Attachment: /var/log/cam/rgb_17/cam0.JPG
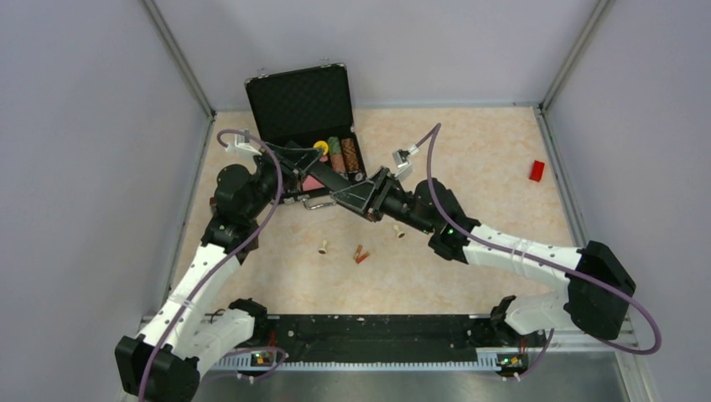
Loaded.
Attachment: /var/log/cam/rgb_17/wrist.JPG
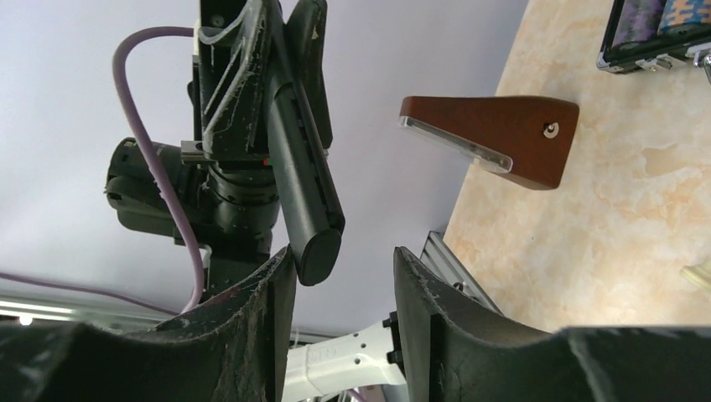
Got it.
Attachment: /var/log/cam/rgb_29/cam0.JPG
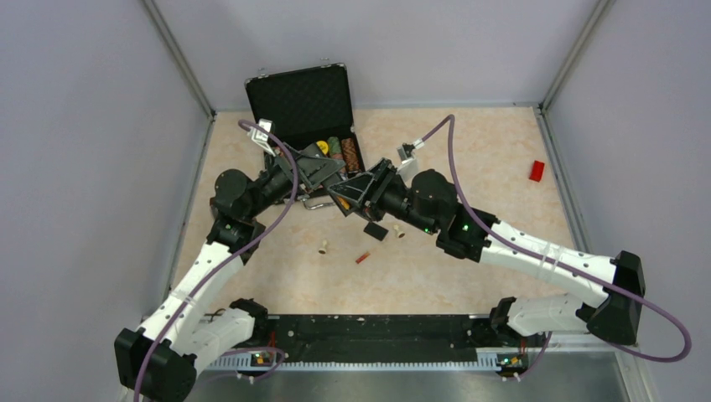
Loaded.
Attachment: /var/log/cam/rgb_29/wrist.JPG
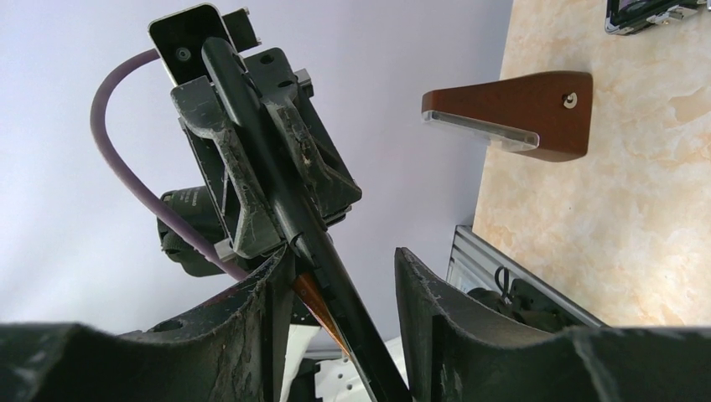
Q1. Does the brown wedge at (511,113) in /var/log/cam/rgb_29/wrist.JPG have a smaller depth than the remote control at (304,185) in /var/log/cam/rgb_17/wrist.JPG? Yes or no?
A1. No

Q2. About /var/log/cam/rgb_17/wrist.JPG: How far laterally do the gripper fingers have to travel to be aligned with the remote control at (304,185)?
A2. Left 13 mm

